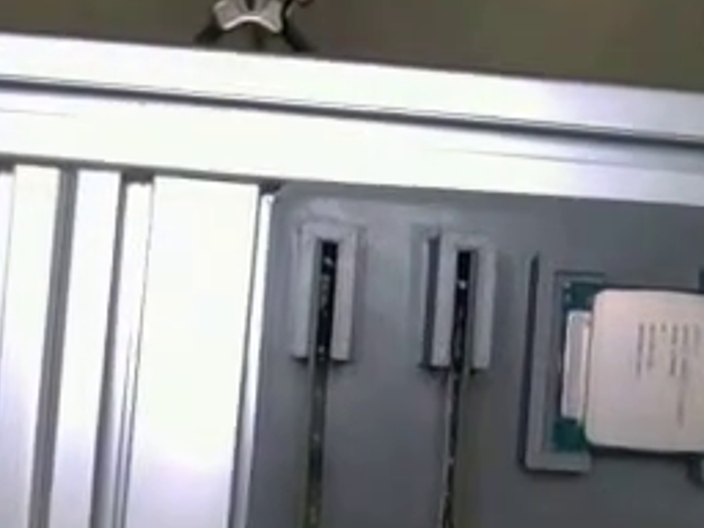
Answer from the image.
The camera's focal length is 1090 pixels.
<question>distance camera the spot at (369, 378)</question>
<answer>297mm</answer>
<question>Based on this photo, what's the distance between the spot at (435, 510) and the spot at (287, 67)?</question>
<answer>130mm</answer>
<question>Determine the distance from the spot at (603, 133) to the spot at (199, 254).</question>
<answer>118mm</answer>
